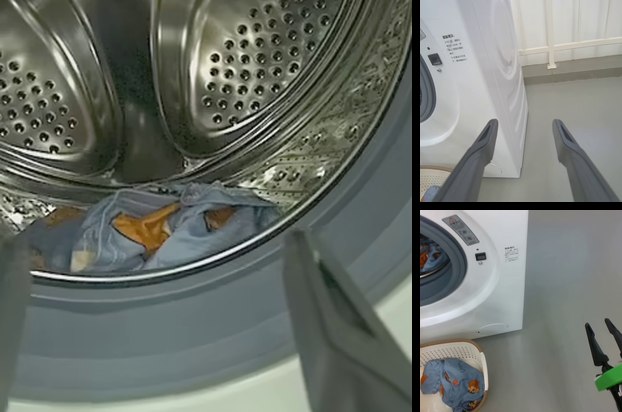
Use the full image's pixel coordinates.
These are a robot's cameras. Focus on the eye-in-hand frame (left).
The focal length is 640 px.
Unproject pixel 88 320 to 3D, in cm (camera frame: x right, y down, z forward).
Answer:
(-5.5, 5.4, 30.7)

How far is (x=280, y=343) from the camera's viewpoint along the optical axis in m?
0.298

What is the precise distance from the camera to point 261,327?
11.66 inches

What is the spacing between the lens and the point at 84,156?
558mm

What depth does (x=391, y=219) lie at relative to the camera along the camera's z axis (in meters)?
0.271

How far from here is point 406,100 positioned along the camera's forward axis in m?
0.268

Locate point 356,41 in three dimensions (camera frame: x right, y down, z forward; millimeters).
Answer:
(130, -142, 552)

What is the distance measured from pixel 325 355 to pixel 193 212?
0.313 metres

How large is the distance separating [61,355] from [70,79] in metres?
0.296

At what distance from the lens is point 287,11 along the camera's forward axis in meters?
0.529

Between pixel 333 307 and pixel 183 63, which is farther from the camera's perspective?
pixel 183 63

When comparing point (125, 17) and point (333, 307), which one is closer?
point (333, 307)

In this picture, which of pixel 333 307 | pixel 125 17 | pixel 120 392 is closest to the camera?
pixel 333 307

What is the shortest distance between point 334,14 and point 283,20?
0.047m

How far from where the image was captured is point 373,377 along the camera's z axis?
0.079 m

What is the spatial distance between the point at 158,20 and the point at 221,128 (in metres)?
0.116

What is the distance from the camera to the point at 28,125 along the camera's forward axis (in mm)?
541
